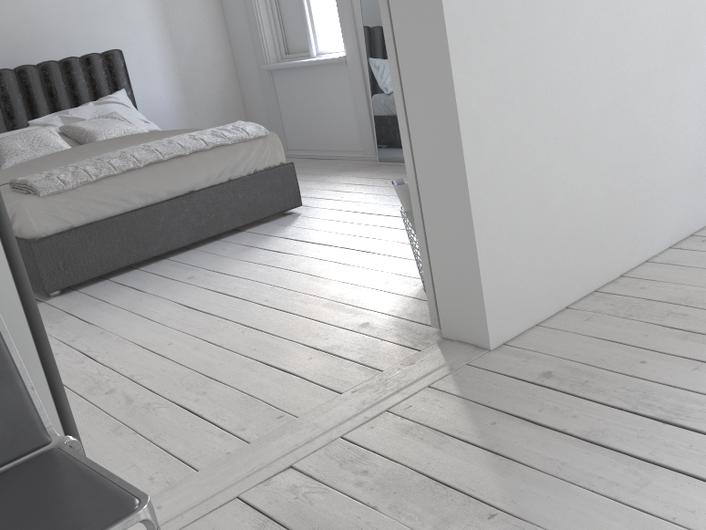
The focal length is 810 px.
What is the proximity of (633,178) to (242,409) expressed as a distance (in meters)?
1.69

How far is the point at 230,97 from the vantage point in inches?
297

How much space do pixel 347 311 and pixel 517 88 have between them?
44.9 inches

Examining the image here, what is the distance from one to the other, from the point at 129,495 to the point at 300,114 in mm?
5941

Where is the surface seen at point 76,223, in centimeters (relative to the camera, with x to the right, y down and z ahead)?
(-143, -21, 424)

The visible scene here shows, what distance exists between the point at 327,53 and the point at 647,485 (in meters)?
5.34

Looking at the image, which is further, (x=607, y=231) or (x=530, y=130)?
(x=607, y=231)

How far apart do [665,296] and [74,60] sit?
488cm

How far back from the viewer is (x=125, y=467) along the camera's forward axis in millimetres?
2347

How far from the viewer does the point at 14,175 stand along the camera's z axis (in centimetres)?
474

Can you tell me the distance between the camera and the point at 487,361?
2.57 metres

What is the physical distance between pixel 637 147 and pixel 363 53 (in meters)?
3.43

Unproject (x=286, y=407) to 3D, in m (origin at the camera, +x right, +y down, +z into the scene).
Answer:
(-0.21, 0.44, 2.53)

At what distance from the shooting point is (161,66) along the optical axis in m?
7.10

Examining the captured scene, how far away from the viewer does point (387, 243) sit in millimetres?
4069

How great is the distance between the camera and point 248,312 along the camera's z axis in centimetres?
345

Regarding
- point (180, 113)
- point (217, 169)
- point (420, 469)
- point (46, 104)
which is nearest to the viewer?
point (420, 469)

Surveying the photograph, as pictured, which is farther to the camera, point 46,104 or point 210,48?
point 210,48

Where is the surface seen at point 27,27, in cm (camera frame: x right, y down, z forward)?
(-252, -184, 638)

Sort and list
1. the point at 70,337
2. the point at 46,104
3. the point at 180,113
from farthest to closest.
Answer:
the point at 180,113 > the point at 46,104 > the point at 70,337

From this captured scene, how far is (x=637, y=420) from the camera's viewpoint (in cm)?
208

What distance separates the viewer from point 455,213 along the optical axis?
256cm
